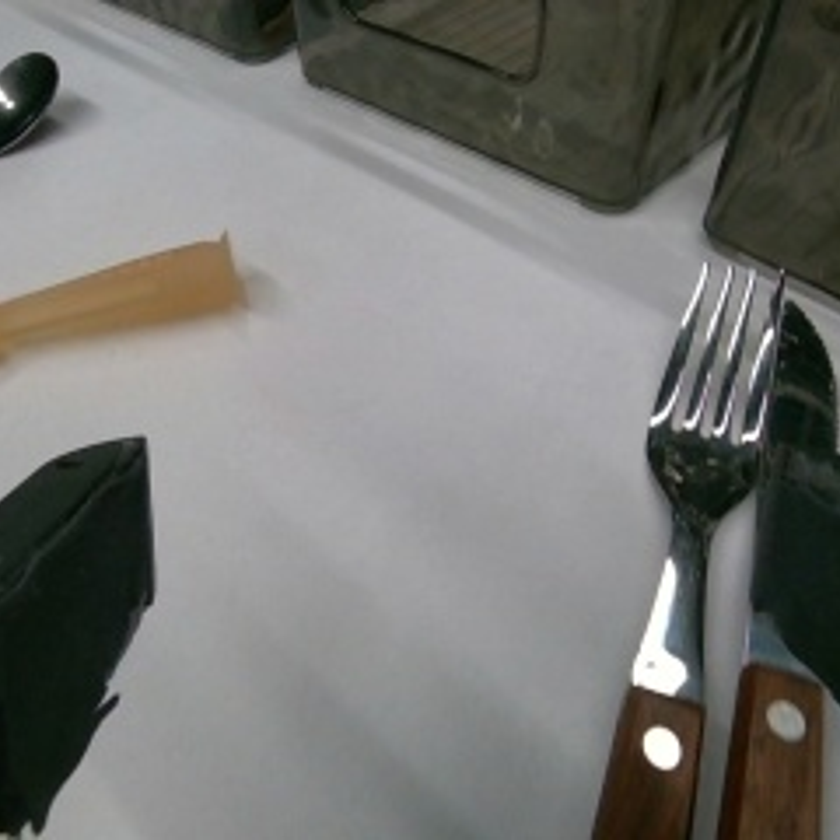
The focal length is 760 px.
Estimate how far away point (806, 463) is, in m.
0.086
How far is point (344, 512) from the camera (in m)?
0.168
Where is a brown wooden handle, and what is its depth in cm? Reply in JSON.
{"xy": [771, 785], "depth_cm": 11.9}
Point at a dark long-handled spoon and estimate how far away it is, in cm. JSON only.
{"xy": [8, 106], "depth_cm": 27.7}
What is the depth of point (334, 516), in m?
0.167
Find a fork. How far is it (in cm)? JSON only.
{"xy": [701, 446], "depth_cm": 16.9}
